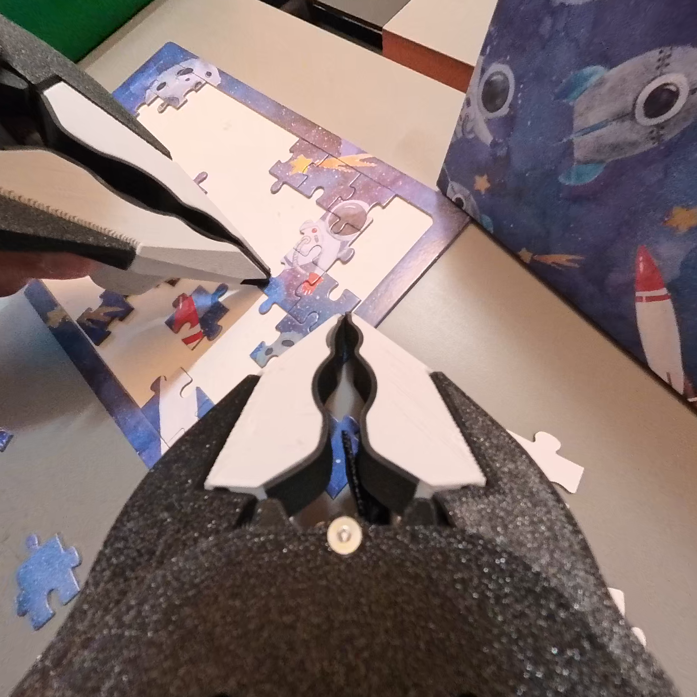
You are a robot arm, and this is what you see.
From where this photo was taken, how far away is the point at (114, 183) (centimeters)? Return JSON. -> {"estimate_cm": 12.4}
distance from camera to the point at (107, 647) (centimeters)? Return JSON. -> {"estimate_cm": 4.0}
Say the depth of the point at (154, 217). (in centimeters) Return JSON. -> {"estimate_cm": 11.8}
How far back from the lens is the point at (461, 358) (centimeters)? Return JSON. -> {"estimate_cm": 14.0}
How far does the camera sit from the point at (16, 532) (centimeters)? Return JSON. -> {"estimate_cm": 15.5}
How far away does the point at (350, 80) sit from the point where this was shot (centimeters)? Return JSON. -> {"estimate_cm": 20.1}
Tell me the distance from the viewpoint to the point at (277, 117). (in centimeters) Return JSON. -> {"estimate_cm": 20.3}
